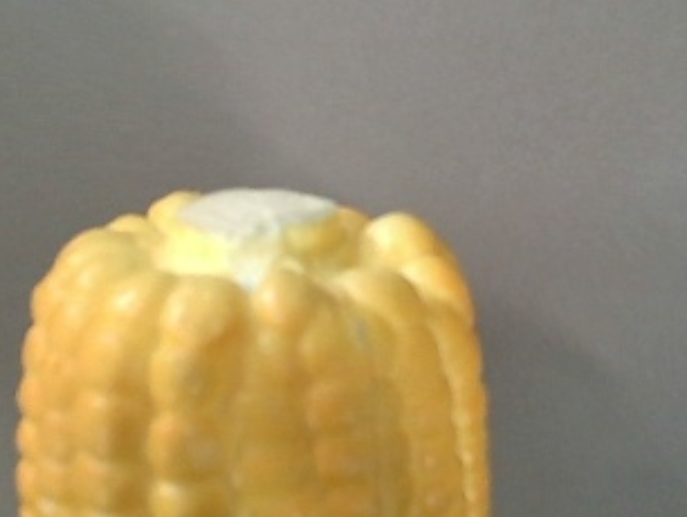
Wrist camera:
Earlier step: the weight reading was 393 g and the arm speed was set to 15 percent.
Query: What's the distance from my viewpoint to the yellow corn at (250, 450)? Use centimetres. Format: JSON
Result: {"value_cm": 8.4}
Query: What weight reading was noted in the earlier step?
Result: The weight reading was 393 g.
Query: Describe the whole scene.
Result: A yellow ear of corn, or a model of one, stands upright in the lower left part of the photo, with its lower end cut off by the bottom edge. Its top is flat and pale, ringed by rounded kernels. Behind it is a plain grey surface with soft shadows.
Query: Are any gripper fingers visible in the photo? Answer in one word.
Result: No
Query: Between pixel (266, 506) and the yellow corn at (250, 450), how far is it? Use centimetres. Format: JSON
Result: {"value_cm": 0.6}
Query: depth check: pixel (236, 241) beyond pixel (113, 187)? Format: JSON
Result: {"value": false}
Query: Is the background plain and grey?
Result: Yes, it's plain grey.
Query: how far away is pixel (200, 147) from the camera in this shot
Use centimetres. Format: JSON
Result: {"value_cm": 18.6}
